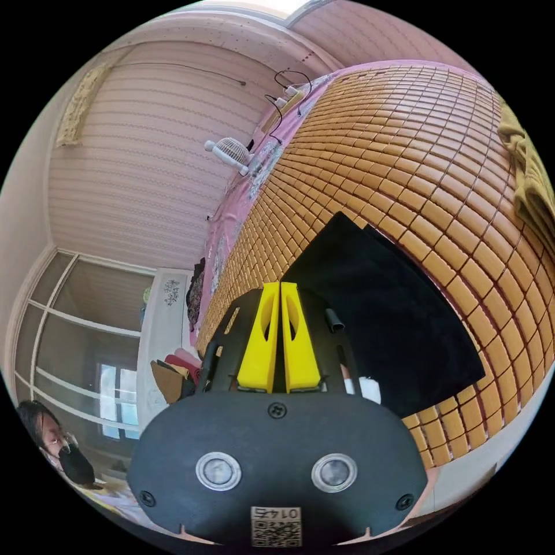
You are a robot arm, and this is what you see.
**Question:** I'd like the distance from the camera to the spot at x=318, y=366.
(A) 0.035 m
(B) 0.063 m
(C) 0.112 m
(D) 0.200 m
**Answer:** B

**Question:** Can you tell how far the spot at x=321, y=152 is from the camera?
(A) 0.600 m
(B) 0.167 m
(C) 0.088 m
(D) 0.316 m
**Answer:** D

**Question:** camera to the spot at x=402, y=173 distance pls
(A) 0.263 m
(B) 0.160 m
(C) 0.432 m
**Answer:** B

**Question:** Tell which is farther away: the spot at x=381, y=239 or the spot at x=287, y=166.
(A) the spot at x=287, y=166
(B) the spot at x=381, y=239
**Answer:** A

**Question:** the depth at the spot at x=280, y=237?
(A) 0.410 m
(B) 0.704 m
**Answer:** A

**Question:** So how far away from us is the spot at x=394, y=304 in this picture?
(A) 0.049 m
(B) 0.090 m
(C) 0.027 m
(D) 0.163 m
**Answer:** D

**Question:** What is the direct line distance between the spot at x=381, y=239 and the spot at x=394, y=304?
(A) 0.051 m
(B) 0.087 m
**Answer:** B

